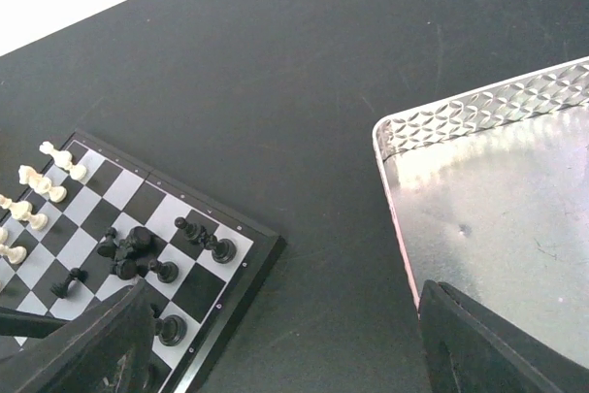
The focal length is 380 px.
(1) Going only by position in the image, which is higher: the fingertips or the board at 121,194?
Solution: The board at 121,194 is higher in the image.
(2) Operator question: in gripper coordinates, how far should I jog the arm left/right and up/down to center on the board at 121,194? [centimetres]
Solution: Move 14.2 centimetres left and 9.1 centimetres down.
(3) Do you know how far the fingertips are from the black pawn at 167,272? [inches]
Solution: 7.6 inches from the fingertips.
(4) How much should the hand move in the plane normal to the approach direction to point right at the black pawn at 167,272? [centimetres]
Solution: You'd move 8.1 centimetres left and 10.8 centimetres down.
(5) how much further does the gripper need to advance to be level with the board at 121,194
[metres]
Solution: Around 0.219 metres forward.
